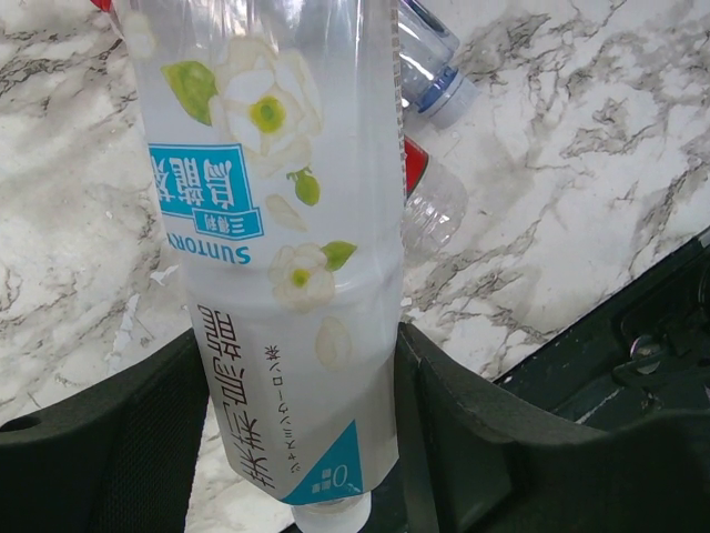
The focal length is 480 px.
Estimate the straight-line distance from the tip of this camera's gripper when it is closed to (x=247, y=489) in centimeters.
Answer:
19.1

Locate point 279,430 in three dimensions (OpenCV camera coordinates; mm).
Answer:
(-19, 41, 120)

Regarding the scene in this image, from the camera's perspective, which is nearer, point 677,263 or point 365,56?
point 365,56

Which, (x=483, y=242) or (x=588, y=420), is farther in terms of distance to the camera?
(x=588, y=420)

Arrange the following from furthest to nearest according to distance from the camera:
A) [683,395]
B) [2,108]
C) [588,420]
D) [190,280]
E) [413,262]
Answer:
[683,395], [588,420], [413,262], [2,108], [190,280]

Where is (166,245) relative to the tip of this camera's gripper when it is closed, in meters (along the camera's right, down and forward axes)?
(-0.093, -0.032, 0.125)

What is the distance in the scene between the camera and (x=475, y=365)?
34.1 cm

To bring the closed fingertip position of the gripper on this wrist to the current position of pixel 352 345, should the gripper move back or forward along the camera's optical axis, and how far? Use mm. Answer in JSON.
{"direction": "back", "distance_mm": 34}

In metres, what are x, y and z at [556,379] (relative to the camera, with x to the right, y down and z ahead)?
(0.148, 0.084, 0.364)

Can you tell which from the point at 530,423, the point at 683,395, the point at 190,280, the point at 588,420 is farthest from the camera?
the point at 683,395

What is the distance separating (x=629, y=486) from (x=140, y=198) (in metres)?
0.275

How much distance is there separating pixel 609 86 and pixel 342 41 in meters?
0.358

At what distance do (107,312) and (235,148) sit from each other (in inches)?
8.43

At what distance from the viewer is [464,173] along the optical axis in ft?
1.104

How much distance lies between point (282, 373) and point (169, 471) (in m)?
0.032

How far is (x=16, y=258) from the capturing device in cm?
24.7

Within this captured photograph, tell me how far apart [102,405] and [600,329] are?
1.234ft

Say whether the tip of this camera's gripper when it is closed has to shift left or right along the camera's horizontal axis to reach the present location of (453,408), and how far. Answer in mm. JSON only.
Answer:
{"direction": "right", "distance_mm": 34}

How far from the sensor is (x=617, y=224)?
0.381 metres

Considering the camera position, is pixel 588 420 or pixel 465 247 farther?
pixel 588 420

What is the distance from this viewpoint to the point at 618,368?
0.374 m

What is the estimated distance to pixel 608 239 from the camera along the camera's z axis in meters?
0.378

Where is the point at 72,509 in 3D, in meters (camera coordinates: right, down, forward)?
(-0.037, 0.032, 0.060)

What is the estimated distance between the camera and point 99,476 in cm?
6.7

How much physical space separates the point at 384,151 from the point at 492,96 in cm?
27.2

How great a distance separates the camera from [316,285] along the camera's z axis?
0.105m

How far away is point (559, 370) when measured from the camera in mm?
365
